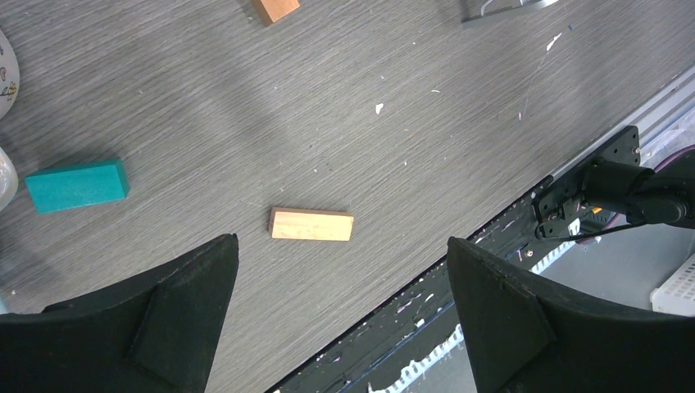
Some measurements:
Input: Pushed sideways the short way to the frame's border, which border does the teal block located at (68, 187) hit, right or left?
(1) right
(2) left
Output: 2
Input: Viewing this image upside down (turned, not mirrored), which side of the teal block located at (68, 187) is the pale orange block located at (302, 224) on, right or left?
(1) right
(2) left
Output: 2
